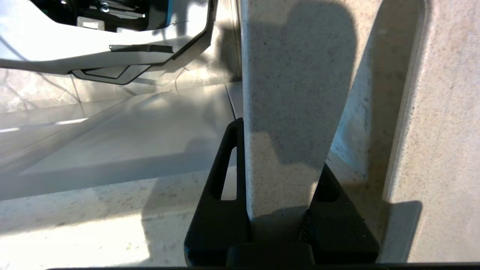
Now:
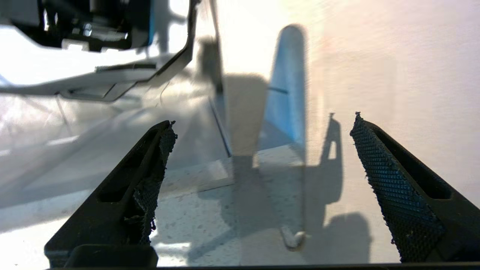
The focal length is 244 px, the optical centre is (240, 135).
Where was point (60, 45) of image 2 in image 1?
[75, 23]
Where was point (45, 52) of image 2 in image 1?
[60, 29]
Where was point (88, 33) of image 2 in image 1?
[105, 12]
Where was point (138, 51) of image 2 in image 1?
[154, 33]
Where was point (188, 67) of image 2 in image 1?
[206, 53]
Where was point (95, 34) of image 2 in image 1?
[111, 13]
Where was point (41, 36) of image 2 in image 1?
[57, 11]
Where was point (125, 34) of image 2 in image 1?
[142, 15]
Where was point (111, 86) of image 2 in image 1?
[125, 68]
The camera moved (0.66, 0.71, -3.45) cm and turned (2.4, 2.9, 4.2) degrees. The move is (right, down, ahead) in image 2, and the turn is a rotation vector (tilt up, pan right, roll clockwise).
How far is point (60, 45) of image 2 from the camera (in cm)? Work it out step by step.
In image 1: (75, 23)
Lens distortion: small
With the camera's turn undone = (75, 23) rotated by (-2.4, -2.9, -4.2) degrees = (52, 44)
Disparity in x = 52 - 60 = -8 px, too small to triangulate
Depth: about 62.4 cm
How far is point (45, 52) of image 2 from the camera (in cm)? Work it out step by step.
In image 1: (60, 29)
Lens distortion: small
With the camera's turn undone = (60, 29) rotated by (-2.4, -2.9, -4.2) degrees = (36, 51)
Disparity in x = 36 - 45 = -9 px, too small to triangulate
Depth: about 61.6 cm
